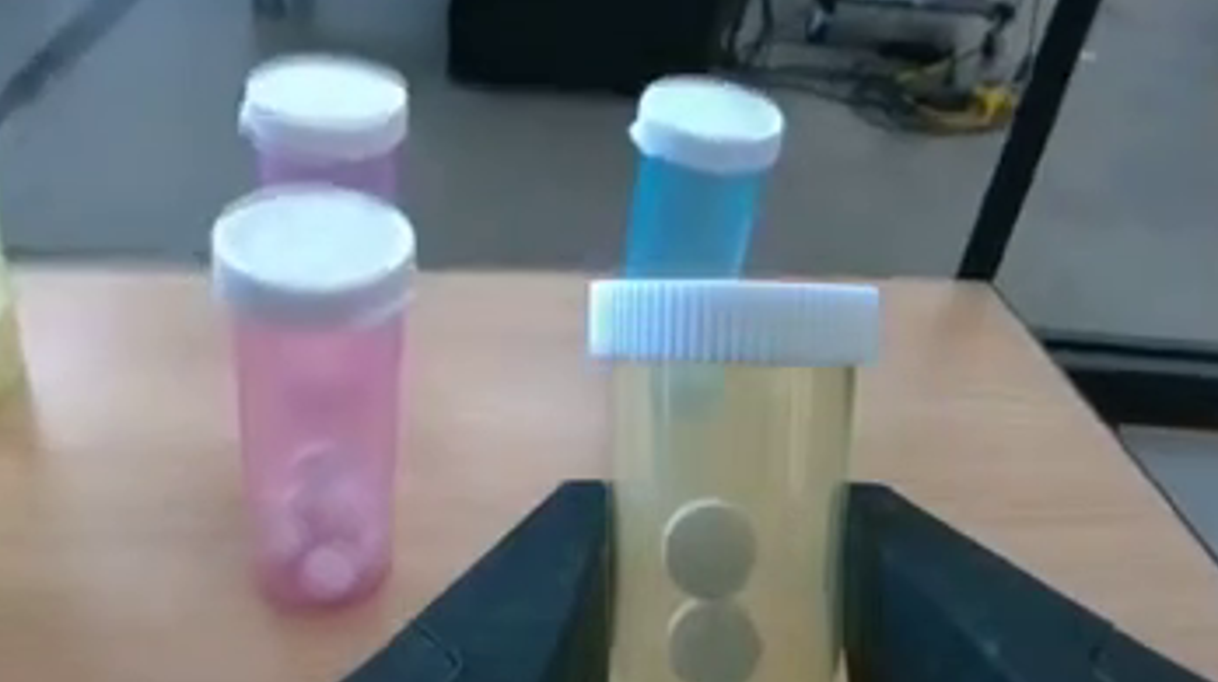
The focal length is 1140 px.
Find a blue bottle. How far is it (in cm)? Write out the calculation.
Pixel: (708, 127)
Endpoints: (639, 176), (762, 182)
Size in the image = √((762 − 639)² + (182 − 176)²) = 123 px
Physical size ≈ 2.3 cm
Depth = focal length × physical size ÷ size in the image = 1140 × 2.3 ÷ 123 = 21.3 cm
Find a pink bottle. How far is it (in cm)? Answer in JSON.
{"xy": [313, 243], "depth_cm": 15.2}
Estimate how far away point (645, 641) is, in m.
0.103
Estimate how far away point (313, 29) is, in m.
2.639
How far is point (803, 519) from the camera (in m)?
0.102
